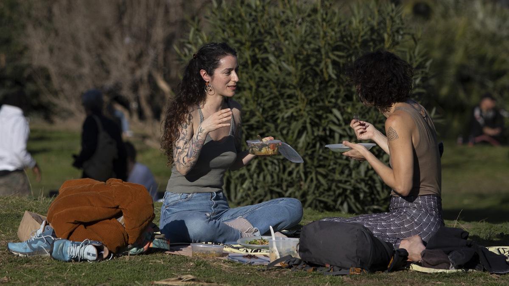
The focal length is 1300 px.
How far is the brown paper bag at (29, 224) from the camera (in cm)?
950.8
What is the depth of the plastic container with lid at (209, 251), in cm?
923.4
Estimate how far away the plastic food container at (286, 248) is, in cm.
878.1
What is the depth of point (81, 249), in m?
8.594
